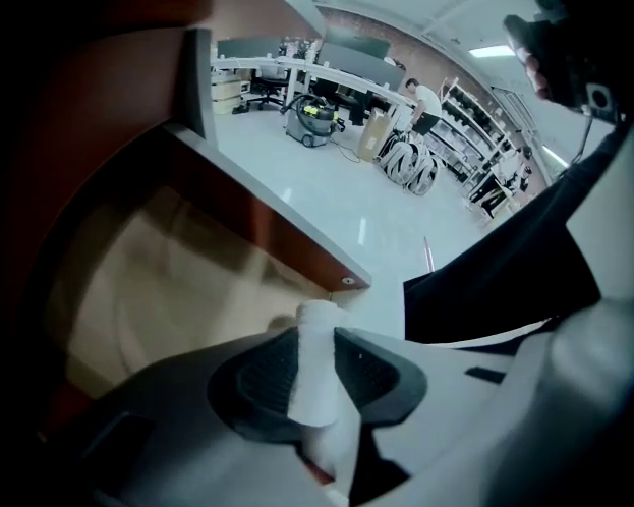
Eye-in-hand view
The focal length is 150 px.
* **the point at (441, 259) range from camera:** 115.4 cm
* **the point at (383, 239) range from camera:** 104.1 cm
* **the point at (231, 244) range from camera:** 12.5 cm
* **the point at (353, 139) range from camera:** 183.1 cm
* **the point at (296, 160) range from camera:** 122.4 cm
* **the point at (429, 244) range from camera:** 119.0 cm
